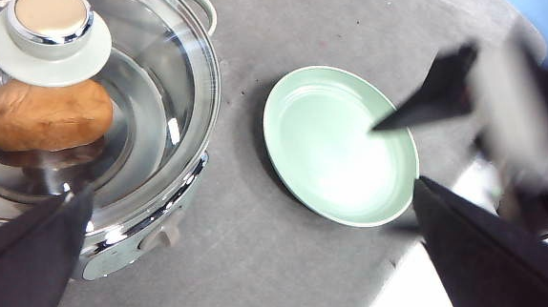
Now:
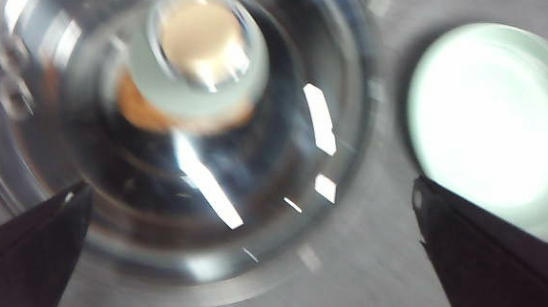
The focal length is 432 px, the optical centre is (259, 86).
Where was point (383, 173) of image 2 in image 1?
[249, 191]
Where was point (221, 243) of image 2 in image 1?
hidden
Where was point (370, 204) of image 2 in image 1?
[241, 220]
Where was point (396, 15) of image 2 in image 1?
[244, 67]
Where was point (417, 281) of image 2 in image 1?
[293, 286]
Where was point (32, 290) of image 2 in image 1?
on the gripper
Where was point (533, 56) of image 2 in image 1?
[355, 92]
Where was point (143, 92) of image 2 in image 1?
[3, 65]
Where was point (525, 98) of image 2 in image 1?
[356, 123]
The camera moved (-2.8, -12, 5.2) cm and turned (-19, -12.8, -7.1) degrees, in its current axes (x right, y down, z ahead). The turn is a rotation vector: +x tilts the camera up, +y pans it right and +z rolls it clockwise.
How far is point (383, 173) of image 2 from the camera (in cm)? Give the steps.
In image 1: (249, 191)
Lens distortion: small
With the camera's turn undone = (249, 191) rotated by (19, 12.8, 7.1) degrees = (342, 50)
Shift in y = 50 − 173 = -123 px
Pixels from centre = 50 − 86 = -36 px
Depth = (focal length × move down − pixels from centre × move ahead) / shift = (432 × (-12) − (-36) × 5.2) / (-123) = (-5184 − (-187.2)) / (-123) = -4996.8 / (-123) = 40.6 cm
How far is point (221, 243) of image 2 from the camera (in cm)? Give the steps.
In image 1: hidden, so can't triangulate
Depth ≈ 25.7 cm
